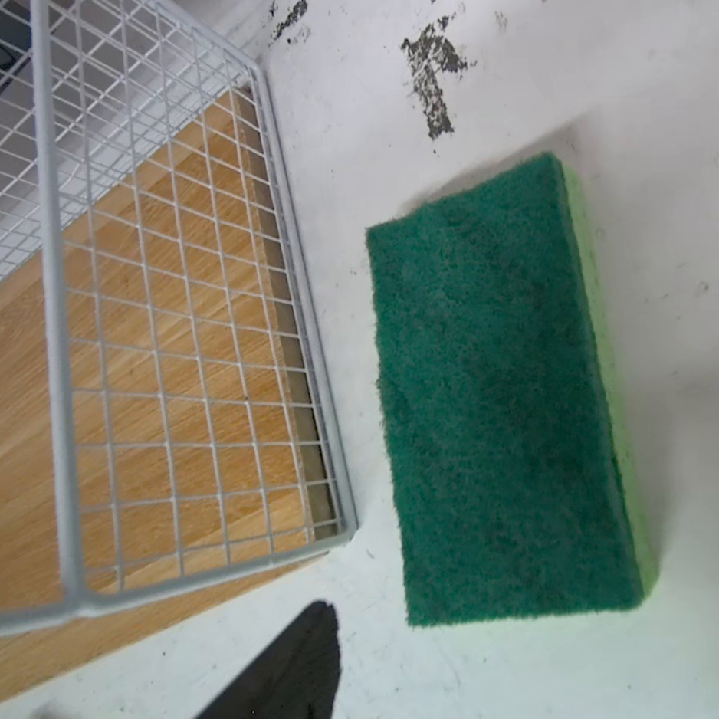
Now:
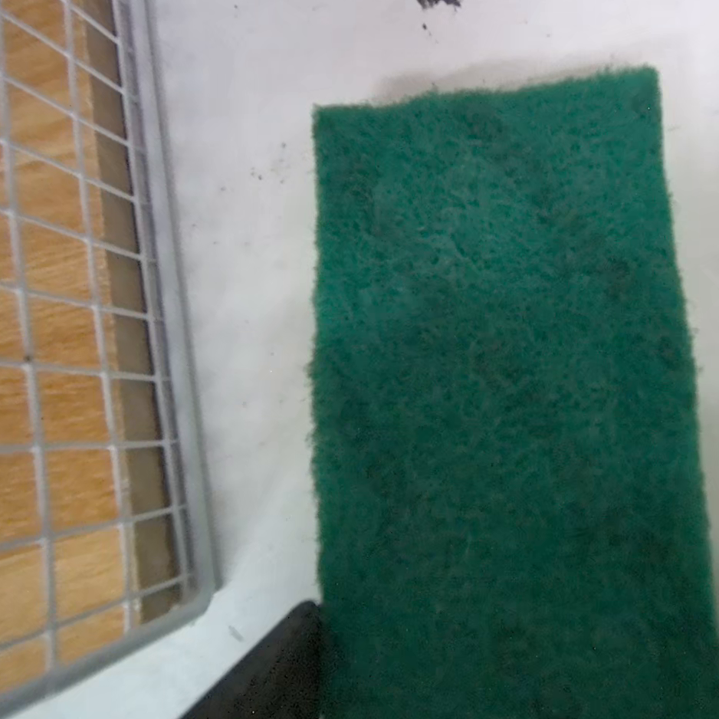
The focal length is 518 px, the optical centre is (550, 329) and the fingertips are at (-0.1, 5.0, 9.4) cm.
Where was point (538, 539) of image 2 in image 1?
[506, 467]
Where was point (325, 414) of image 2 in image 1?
[387, 409]
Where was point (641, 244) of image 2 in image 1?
[550, 270]
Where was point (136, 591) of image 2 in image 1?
[311, 523]
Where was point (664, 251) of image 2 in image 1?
[565, 271]
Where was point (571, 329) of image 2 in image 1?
[514, 333]
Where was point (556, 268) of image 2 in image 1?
[503, 296]
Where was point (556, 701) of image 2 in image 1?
[525, 567]
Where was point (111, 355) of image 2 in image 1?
[287, 394]
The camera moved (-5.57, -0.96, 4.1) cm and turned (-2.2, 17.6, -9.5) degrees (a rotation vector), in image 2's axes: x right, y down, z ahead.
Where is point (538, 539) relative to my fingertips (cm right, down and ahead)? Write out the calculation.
In image 1: (506, 467)
Lens distortion: small
With the camera's turn undone = (506, 467) rotated by (2.2, -17.6, 9.5) degrees = (315, 433)
Parallax in x = 315 − 538 = -223 px
Pixels from centre = 315 − 550 = -235 px
Depth = (focal length × move right − pixels from centre × move ahead) ÷ parallax = (518 × (-5.57) − (-235) × 4.1) ÷ (-223) = (-2885.26 − (-963.5)) ÷ (-223) = -1921.76 ÷ (-223) = 8.6 cm
Right of the camera ≈ -0.2 cm
Down from the camera ≈ 3.3 cm
From the fingertips = (right, down, depth) − fingertips = (-0.2, 3.3, 8.6) − (-0.1, 5.0, 9.4) = (-0.1, -1.7, -0.8) cm
Would the fingertips close on that exact spot? no
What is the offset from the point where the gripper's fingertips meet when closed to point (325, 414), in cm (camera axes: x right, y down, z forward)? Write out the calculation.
In image 1: (387, 409)
Lens distortion: small
With the camera's turn undone = (387, 409) rotated by (2.2, -17.6, 9.5) degrees = (176, 353)
Parallax in x = 176 − 325 = -149 px
Pixels from centre = 176 − 550 = -374 px
Depth = (focal length × move right − pixels from centre × move ahead) ÷ parallax = (518 × (-5.57) − (-374) × 4.1) ÷ (-149) = (-2885.26 − (-1533.4)) ÷ (-149) = -1351.86 ÷ (-149) = 9.1 cm
Right of the camera = (x − centre x) × depth ÷ focal length = (325 − 550) × 9.1 ÷ 518 = -4.0 cm
Down from the camera = (y − centre y) × depth ÷ focal length = (414 − 329) × 9.1 ÷ 518 = 1.5 cm
From the fingertips = (right, down, depth) − fingertips = (-4.0, 1.5, 9.1) − (-0.1, 5.0, 9.4) = (-3.9, -3.5, -0.3) cm
Would the fingertips close on that exact spot? no
